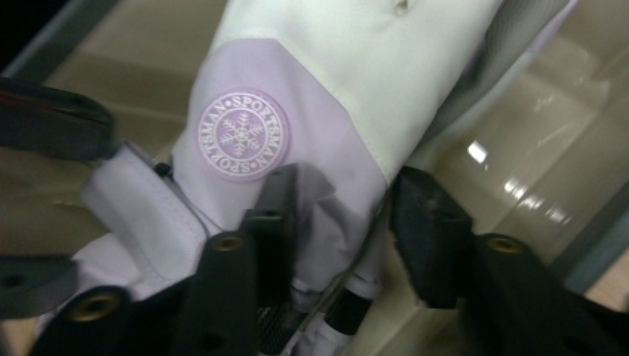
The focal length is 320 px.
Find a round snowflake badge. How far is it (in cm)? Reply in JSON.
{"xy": [244, 140], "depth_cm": 10.7}
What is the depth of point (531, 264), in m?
0.063
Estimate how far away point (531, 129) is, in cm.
15.5
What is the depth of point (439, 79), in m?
0.094
